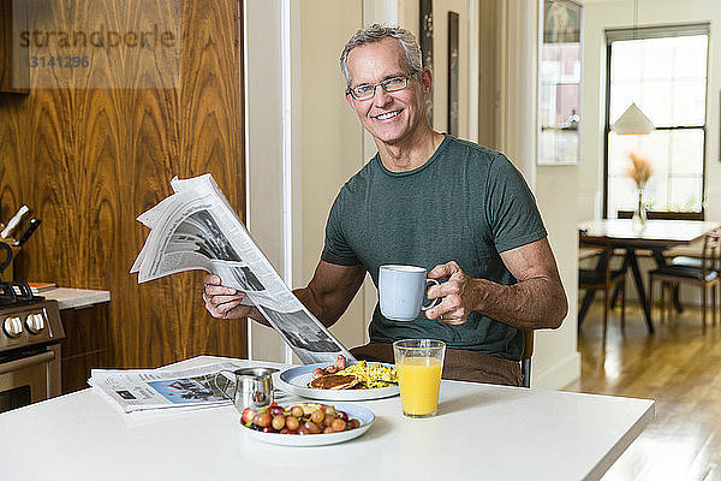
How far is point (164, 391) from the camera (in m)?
1.58
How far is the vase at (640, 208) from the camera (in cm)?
724.8
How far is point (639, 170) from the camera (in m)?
8.42
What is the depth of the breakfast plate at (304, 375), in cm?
151.3
